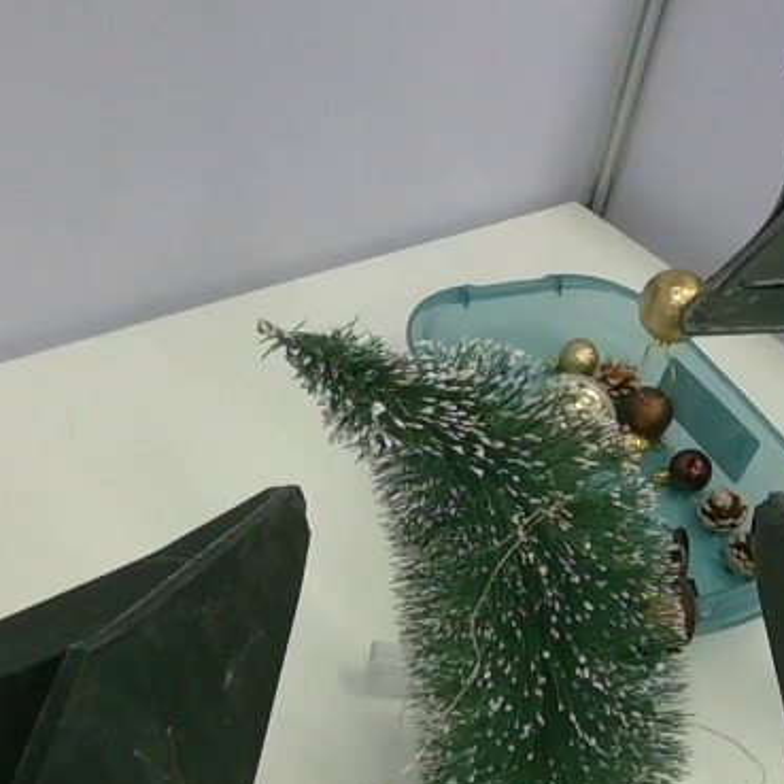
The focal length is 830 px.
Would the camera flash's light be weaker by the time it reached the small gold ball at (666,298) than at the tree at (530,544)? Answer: yes
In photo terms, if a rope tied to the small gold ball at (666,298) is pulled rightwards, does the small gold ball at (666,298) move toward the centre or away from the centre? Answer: away from the centre
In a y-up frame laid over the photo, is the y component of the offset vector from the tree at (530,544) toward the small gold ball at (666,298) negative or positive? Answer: positive
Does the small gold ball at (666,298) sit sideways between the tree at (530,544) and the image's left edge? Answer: no
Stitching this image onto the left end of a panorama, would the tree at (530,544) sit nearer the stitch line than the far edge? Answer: yes
